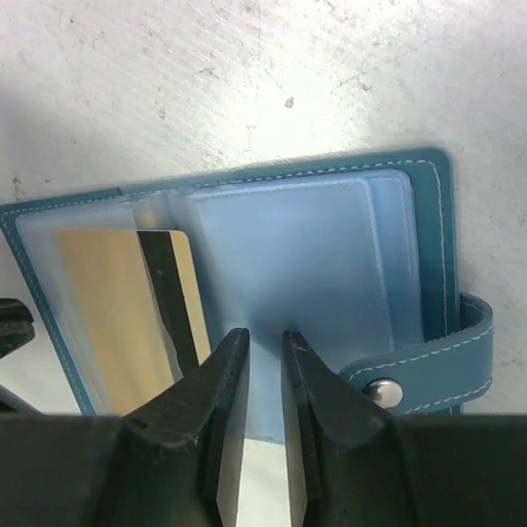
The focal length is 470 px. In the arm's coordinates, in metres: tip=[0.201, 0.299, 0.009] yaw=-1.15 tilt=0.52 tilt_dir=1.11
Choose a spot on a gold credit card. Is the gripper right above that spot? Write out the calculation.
Gold credit card: pixel (132, 277)
Spot straight below the gripper: (269, 331)
Gap right in the image ≈ -0.048 m
Gap up in the image ≈ 0.014 m
Image right, in the arm's axes = (cos(yaw), sin(yaw)) = (cos(-1.15), sin(-1.15)) = (0.408, -0.913)
Image up, in the arm's axes = (-sin(yaw), cos(yaw)) = (0.913, 0.408)
Move = gap right × image right + gap up × image up = -0.048 × (0.408, -0.913) + 0.014 × (0.913, 0.408) = (-0.007, 0.050) m
New position = tip + move = (0.201, 0.299) + (-0.007, 0.050) = (0.194, 0.349) m
Length of the move = √((-0.007)² + 0.050²) = 0.050 m
Lined up (within 0.02 m)? 0.050 ≥ 0.02, so no
